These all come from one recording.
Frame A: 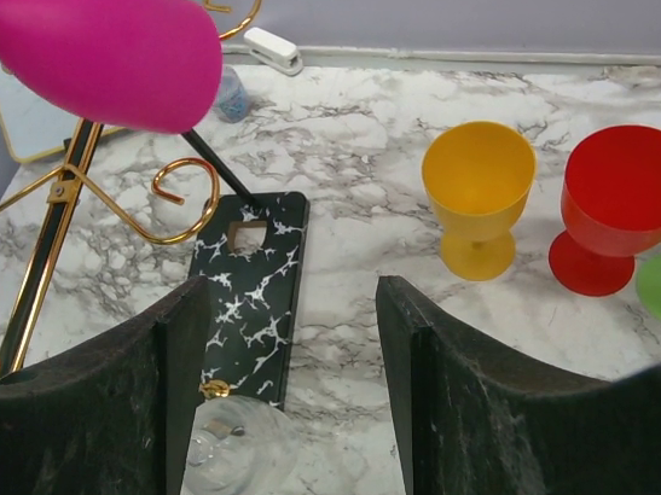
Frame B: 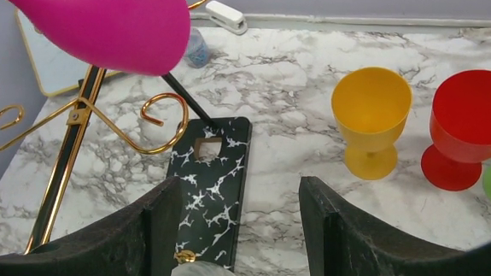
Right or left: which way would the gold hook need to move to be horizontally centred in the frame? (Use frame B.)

Right

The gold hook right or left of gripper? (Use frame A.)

Left

